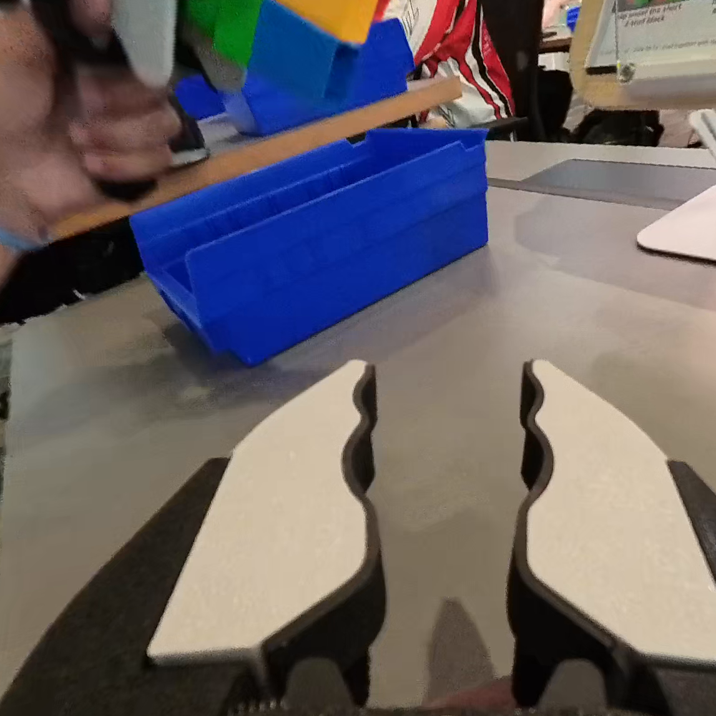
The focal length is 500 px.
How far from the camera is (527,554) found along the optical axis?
6.9 centimetres

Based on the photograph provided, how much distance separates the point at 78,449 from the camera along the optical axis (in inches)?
15.96

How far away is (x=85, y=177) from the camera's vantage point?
13.11 inches

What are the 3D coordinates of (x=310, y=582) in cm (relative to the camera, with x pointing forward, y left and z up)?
(7.0, 0.6, -3.2)

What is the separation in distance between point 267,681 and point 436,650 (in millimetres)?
146

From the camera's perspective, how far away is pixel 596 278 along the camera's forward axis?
1.261 feet

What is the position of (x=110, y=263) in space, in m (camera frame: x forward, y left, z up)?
(0.908, 0.379, 0.141)

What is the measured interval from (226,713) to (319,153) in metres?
0.61

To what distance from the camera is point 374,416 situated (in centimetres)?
12.7

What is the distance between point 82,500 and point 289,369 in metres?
0.16

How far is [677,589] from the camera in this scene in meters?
0.06

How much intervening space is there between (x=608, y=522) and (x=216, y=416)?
0.34 meters

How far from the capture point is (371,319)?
17.36 inches

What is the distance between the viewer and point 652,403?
25.0cm

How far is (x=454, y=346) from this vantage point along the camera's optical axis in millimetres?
365

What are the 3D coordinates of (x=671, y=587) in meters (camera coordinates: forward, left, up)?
(0.060, -0.043, -0.032)
